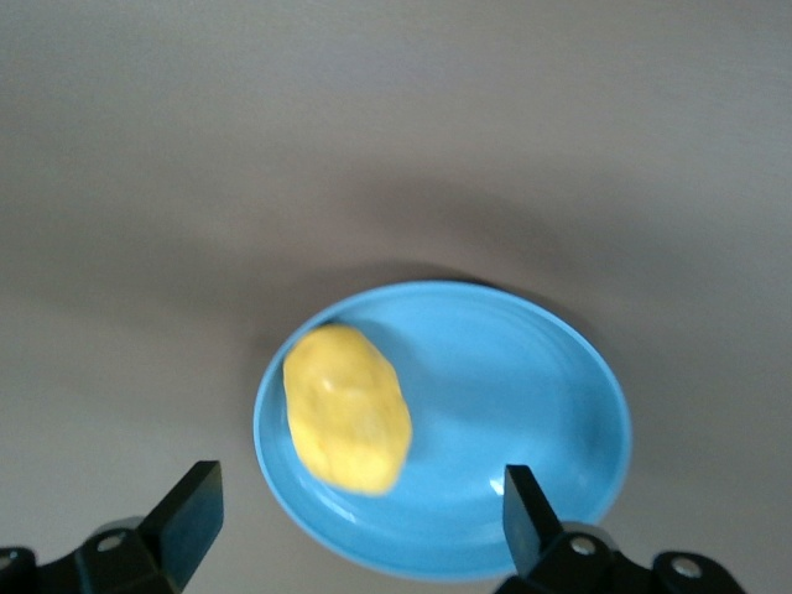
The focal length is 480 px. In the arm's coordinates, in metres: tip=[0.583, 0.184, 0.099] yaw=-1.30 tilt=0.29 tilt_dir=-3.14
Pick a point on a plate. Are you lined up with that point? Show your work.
Plate: at (520, 396)
Spot straight below the gripper: (385, 372)
Offset right in the picture: about 0.070 m
Offset up in the picture: about -0.031 m
Picture right, in the arm's axes = (cos(yaw), sin(yaw)) = (cos(-1.30), sin(-1.30)) = (0.267, -0.964)
Picture up, in the arm's axes = (-sin(yaw), cos(yaw)) = (0.964, 0.267)
Move = offset right * picture right + offset up * picture up = 0.070 * (0.267, -0.964) + (-0.031) * (0.964, 0.267) = (-0.011, -0.076) m
New position = tip + move = (0.583, 0.184) + (-0.011, -0.076) = (0.572, 0.108) m
Distance to move = sqrt((-0.011)^2 + (-0.076)^2) = 0.077 m
Lined up (within 0.02 m)? 0.077 >= 0.02, so no
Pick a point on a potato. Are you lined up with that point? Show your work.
Potato: at (348, 408)
Spot straight below the gripper: (385, 372)
Offset right in the picture: about -0.016 m
Offset up in the picture: about -0.011 m
Picture right, in the arm's axes = (cos(yaw), sin(yaw)) = (cos(-1.30), sin(-1.30)) = (0.267, -0.964)
Picture up, in the arm's axes = (-sin(yaw), cos(yaw)) = (0.964, 0.267)
Move = offset right * picture right + offset up * picture up = -0.016 * (0.267, -0.964) + (-0.011) * (0.964, 0.267) = (-0.015, 0.012) m
New position = tip + move = (0.583, 0.184) + (-0.015, 0.012) = (0.568, 0.196) m
Distance to move = sqrt((-0.015)^2 + 0.012^2) = 0.019 m
Lined up (within 0.02 m)? 0.019 < 0.02, so yes
